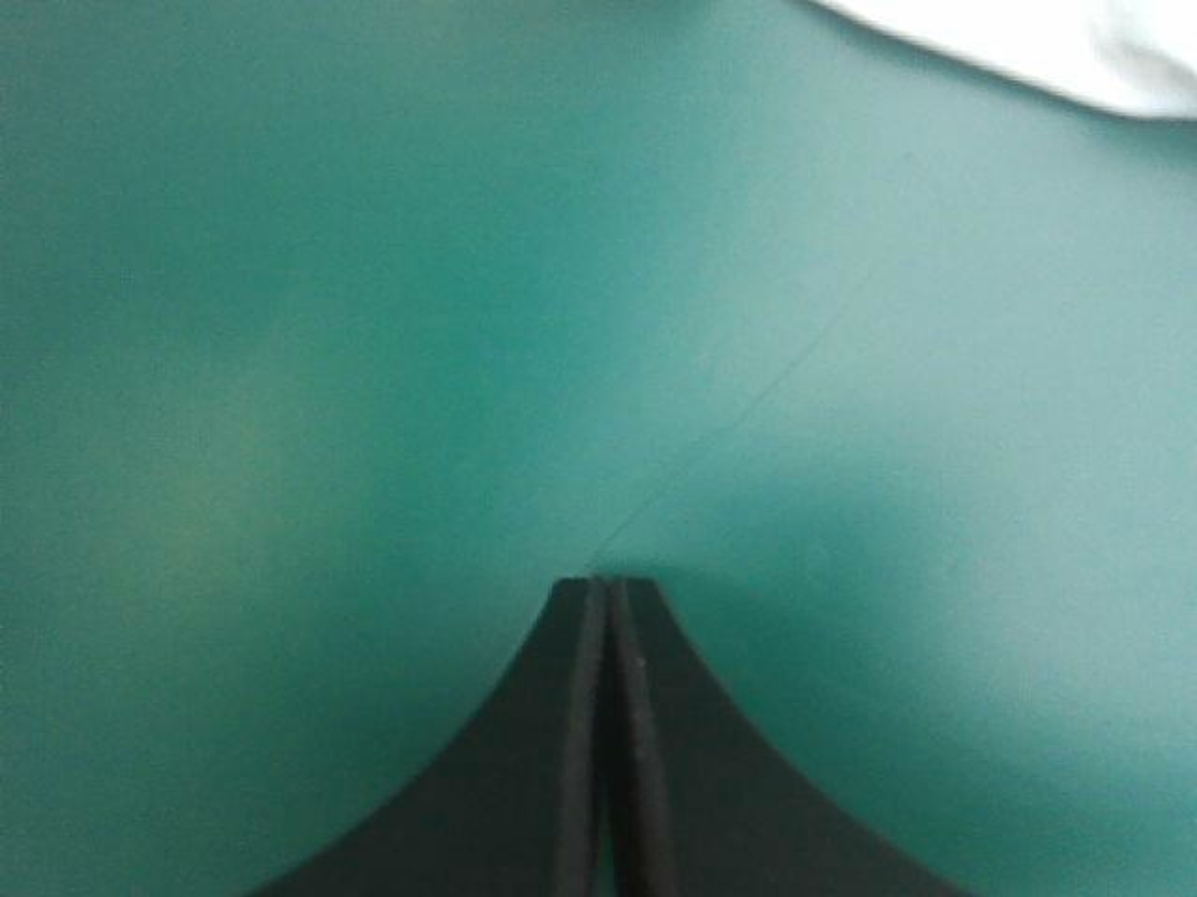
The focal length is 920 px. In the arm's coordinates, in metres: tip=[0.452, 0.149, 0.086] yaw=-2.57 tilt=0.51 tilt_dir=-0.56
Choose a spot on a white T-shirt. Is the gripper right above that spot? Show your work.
White T-shirt: at (1048, 38)
Going straight down, the gripper lands at: (605, 647)
Error right in the picture ≈ 0.054 m
Error up in the picture ≈ 0.076 m
Picture right, in the arm's axes = (cos(yaw), sin(yaw)) = (cos(-2.57), sin(-2.57)) = (-0.841, -0.541)
Picture up, in the arm's axes = (-sin(yaw), cos(yaw)) = (0.541, -0.841)
Move = error right * picture right + error up * picture up = 0.054 * (-0.841, -0.541) + 0.076 * (0.541, -0.841) = (-0.004, -0.093) m
New position = tip + move = (0.452, 0.149) + (-0.004, -0.093) = (0.448, 0.056) m
Length of the move = sqrt((-0.004)^2 + (-0.093)^2) = 0.093 m
Lined up (within 0.02 m)? 0.093 >= 0.02, so no
